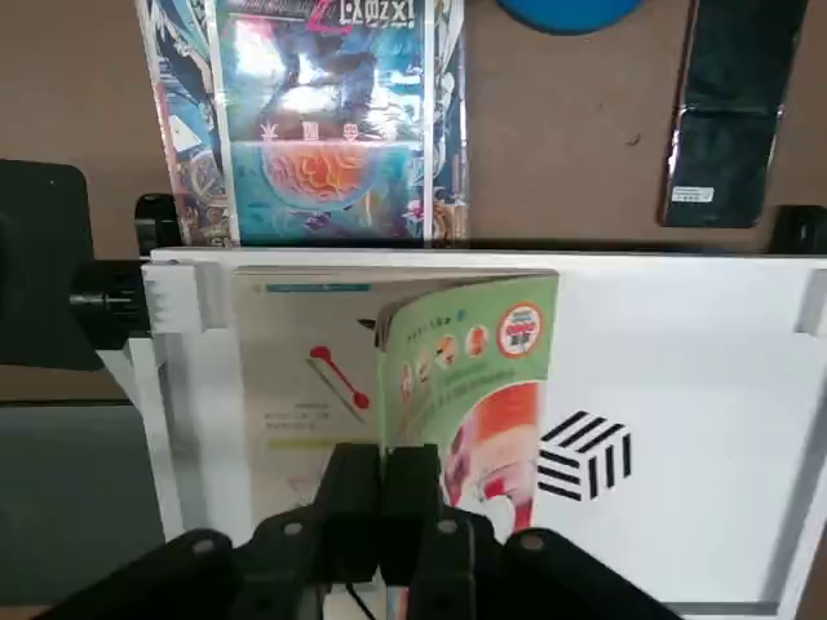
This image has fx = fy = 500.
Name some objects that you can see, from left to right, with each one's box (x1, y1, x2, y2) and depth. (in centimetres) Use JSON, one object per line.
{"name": "gray flat panel", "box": [0, 406, 163, 606], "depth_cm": 44.1}
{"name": "black plastic bracket", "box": [70, 261, 150, 350], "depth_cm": 25.1}
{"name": "black plastic bracket", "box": [134, 194, 182, 260], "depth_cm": 34.0}
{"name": "white plastic tray", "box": [147, 248, 827, 620], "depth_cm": 29.4}
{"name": "blue plastic snack bag", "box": [211, 0, 432, 245], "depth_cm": 32.7}
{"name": "black plastic package", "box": [662, 0, 808, 229], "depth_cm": 34.3}
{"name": "black plastic bracket", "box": [768, 205, 827, 256], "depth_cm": 36.3}

